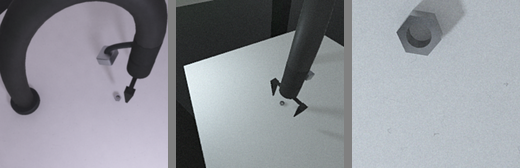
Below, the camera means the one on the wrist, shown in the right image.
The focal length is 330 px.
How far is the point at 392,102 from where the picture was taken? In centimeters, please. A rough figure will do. 19 centimeters
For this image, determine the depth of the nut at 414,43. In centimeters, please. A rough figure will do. 16 centimeters
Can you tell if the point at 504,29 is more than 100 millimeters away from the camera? yep
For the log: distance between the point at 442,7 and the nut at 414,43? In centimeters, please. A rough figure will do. 2 centimeters
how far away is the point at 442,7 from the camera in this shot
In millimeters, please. 161 millimeters
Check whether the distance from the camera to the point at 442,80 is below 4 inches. nope
